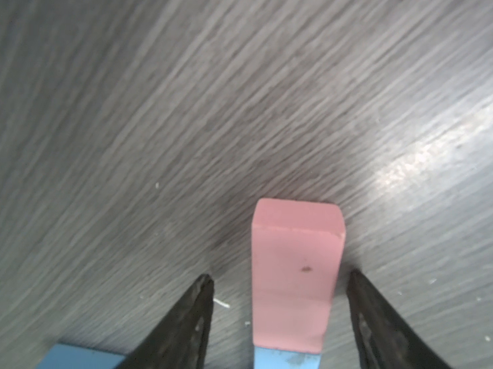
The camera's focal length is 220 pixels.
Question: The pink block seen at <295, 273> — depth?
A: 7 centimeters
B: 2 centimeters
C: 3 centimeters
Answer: A

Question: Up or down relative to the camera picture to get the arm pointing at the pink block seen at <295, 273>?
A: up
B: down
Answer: A

